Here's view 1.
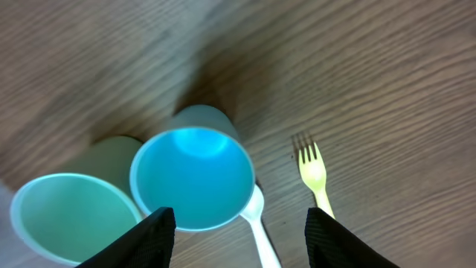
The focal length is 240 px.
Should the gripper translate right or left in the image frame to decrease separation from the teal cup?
left
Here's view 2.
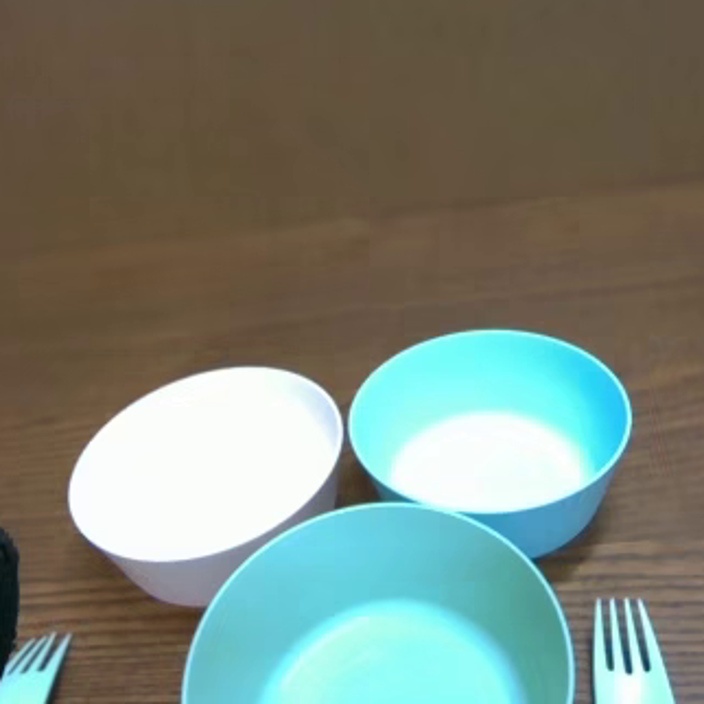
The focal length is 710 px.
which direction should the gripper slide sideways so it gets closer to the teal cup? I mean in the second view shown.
right
